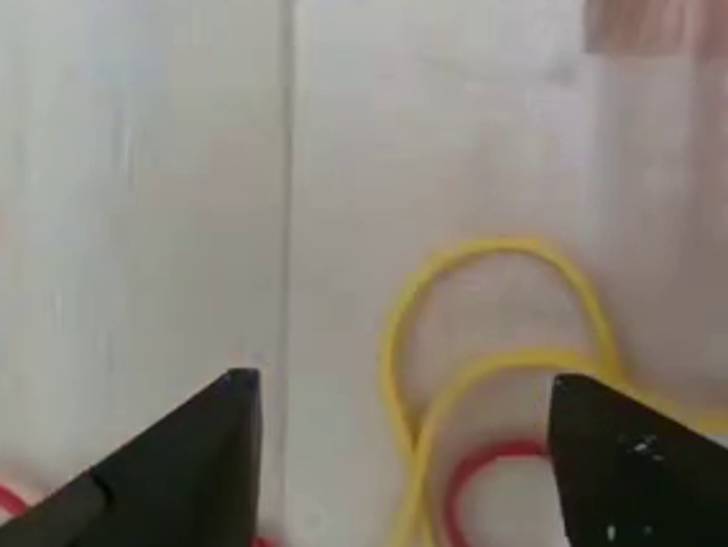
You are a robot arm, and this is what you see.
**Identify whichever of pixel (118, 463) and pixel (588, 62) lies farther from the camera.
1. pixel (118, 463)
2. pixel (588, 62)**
2.

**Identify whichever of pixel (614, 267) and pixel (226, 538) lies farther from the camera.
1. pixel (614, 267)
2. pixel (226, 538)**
1.

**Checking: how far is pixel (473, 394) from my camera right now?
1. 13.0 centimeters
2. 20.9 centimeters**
1.

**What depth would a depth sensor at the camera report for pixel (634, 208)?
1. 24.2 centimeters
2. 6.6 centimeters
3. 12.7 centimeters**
3.

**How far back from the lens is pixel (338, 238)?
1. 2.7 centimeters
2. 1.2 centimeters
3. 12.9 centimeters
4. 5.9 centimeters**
3.

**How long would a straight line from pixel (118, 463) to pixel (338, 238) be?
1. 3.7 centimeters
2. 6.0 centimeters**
2.

